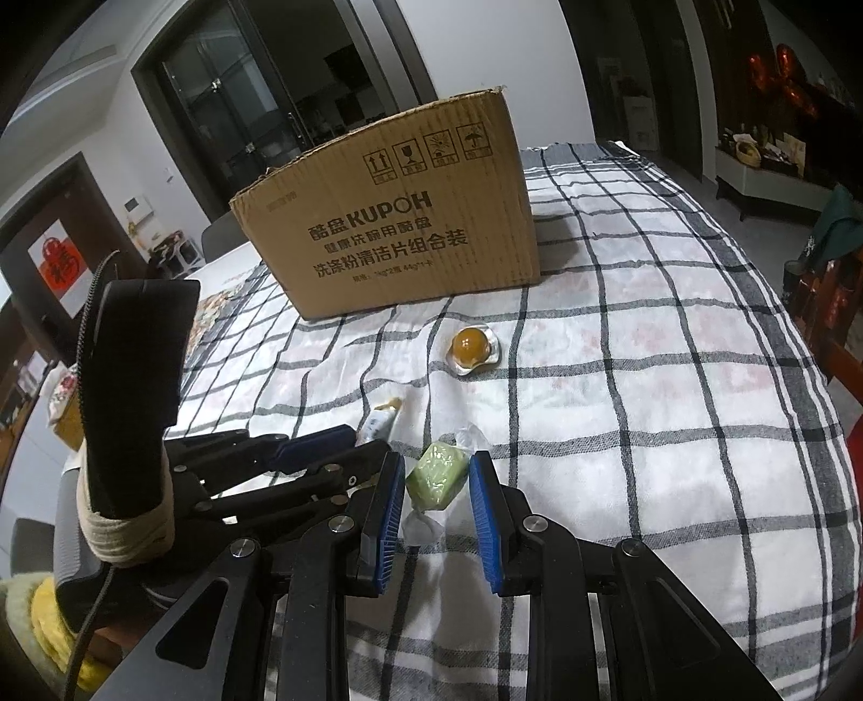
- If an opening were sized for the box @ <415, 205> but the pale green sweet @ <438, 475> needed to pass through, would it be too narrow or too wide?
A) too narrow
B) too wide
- B
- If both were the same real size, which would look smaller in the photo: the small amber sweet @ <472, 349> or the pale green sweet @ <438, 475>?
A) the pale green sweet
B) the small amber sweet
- B
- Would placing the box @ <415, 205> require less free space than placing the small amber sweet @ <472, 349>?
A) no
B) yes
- A
